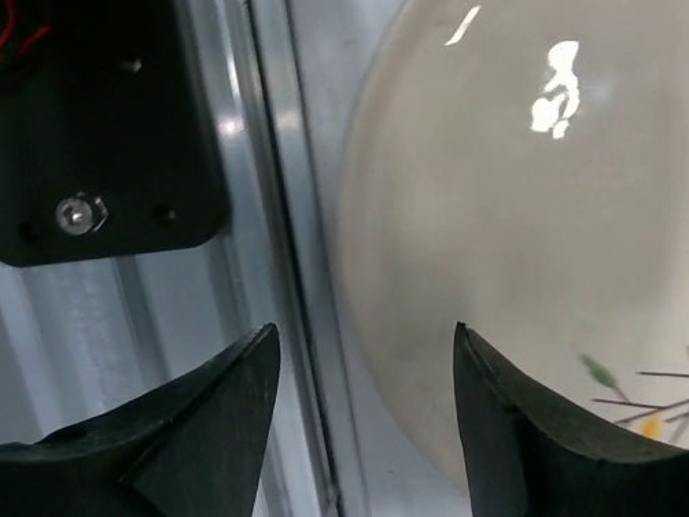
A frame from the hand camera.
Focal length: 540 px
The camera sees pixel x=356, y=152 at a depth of 0.149 meters.
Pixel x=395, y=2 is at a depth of 0.142 meters.
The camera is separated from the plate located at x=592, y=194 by 0.143 meters.
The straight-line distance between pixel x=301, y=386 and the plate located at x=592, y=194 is 0.104 meters.
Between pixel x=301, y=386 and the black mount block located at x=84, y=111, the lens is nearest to the black mount block located at x=84, y=111.
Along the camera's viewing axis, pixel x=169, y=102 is 0.145 meters out.
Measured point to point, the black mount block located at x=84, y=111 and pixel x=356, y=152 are 0.073 meters apart.
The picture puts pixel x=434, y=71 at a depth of 0.144 meters.
